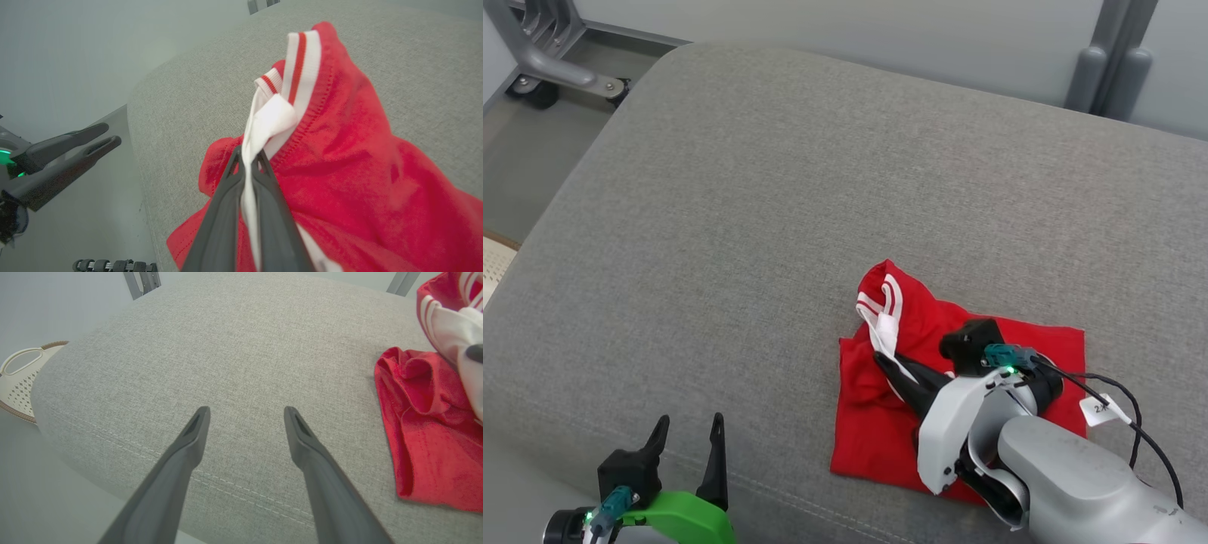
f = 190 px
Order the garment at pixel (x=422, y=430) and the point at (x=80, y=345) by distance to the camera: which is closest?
garment at pixel (x=422, y=430)

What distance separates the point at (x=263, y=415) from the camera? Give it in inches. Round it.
6

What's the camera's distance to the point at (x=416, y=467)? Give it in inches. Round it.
5

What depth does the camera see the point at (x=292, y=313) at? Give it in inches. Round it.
10

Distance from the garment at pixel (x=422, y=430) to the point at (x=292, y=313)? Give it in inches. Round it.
8

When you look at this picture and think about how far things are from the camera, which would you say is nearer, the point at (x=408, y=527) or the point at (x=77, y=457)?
point at (x=408, y=527)

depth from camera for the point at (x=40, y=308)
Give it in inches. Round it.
20

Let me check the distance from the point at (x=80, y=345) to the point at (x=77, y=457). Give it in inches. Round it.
5

